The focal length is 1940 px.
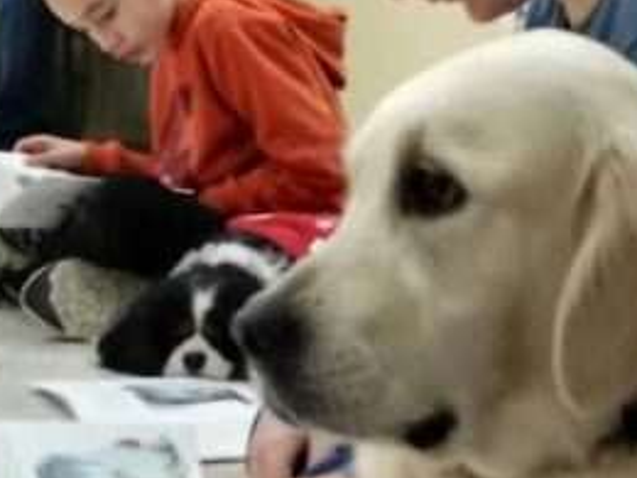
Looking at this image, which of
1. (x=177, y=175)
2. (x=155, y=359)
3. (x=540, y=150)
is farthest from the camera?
(x=177, y=175)

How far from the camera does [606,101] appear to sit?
113cm

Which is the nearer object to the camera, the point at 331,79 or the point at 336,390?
the point at 336,390

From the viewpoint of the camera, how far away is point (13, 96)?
15.3 feet

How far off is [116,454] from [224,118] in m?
1.18

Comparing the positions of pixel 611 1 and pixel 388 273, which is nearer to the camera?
pixel 388 273

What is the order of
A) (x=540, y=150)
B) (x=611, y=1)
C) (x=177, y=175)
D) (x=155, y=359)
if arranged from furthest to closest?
(x=177, y=175), (x=155, y=359), (x=611, y=1), (x=540, y=150)

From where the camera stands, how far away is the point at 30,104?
469 centimetres

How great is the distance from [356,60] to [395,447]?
281 cm

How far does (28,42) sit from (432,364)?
362 centimetres

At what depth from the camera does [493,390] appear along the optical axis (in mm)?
1140

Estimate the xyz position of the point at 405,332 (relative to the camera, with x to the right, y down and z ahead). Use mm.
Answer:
(52, 55, 1150)

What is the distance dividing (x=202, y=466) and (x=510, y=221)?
117 cm

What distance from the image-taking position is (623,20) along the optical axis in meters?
1.35

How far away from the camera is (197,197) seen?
10.5 feet

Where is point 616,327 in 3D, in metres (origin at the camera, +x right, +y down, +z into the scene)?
(0.17, 0.05, 1.08)

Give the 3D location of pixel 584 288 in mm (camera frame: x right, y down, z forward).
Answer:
(148, 27, 1083)

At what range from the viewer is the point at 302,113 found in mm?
3079

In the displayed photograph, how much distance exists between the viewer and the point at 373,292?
116 centimetres

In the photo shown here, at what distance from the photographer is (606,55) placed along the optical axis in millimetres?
1161

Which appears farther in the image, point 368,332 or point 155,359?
point 155,359

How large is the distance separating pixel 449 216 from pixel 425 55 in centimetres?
239

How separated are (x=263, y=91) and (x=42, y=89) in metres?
1.75
